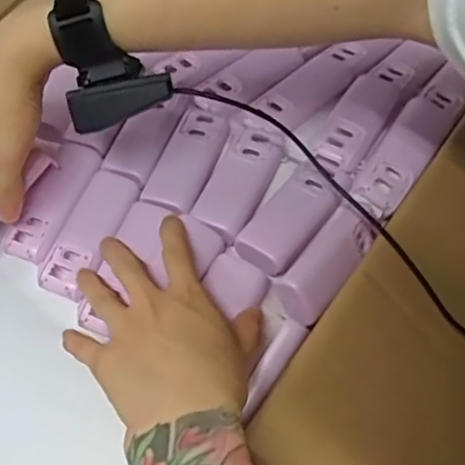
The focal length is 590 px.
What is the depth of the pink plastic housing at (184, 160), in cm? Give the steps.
Edges: (214, 114), (164, 208)
Real span ≈ 8.6 cm
Apparent span = √((214 − 164)² + (208 − 114)²) = 106 px
Distance = focal length × real span ÷ apparent span = 590 × 8.6 ÷ 106 = 47.9 cm
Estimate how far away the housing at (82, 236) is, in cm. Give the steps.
Edges: (120, 174), (53, 292)
Real span ≈ 10.6 cm
Apparent span = √((120 − 53)² + (292 − 174)²) = 136 px
Distance = focal length × real span ÷ apparent span = 590 × 10.6 ÷ 136 = 46.0 cm
